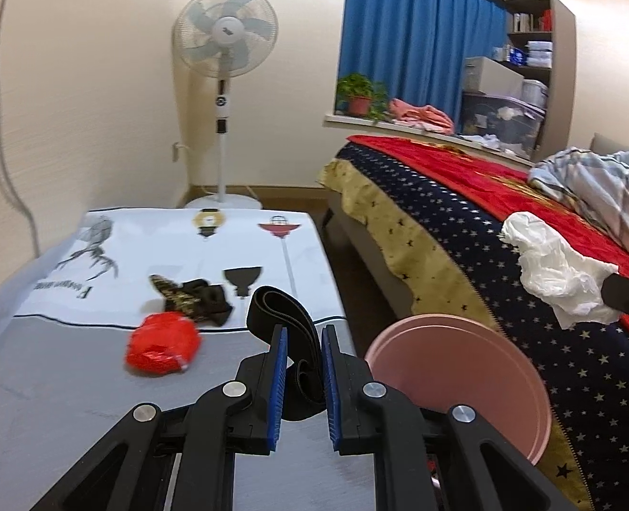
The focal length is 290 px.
What's the distance between the red wrapper at pixel (163, 343) and the standing fan at pixel (224, 59)? Reply in plain English. -> Approximately 48.1 in.
Please give distance of the pink bin at pixel (463, 378) from the spot at pixel (76, 352). Reply in plain English. -> They're about 20.3 in apart.
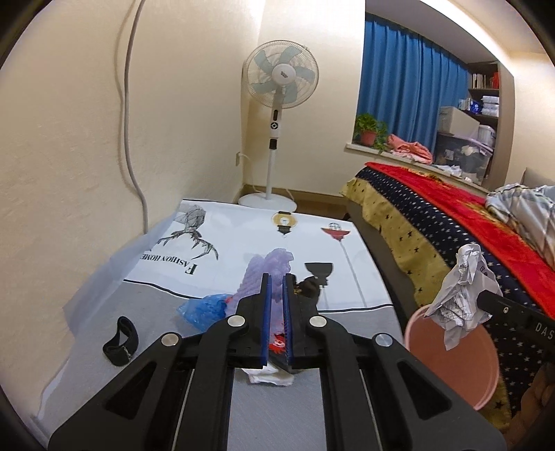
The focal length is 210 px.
What's the distance between the spot at pixel (251, 142) and the table at pixel (243, 392)? Reply in plain English. -> Approximately 59.4 in.
Please give distance of the spot at pixel (160, 299) from the spot at pixel (301, 208). Reply in plain English. -> They're about 51.2 in apart.
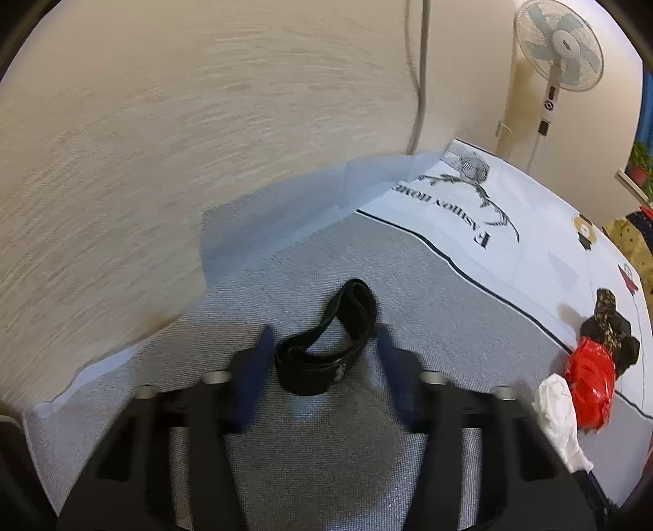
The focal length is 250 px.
What's the distance between the black strap at pixel (326, 347) and the spot at pixel (399, 56)? Reply in plain English. -> Approximately 9.6 in.
Please give distance of the spot at pixel (449, 358) from the spot at pixel (195, 90). Reply in plain English. -> They're about 7.8 in apart.
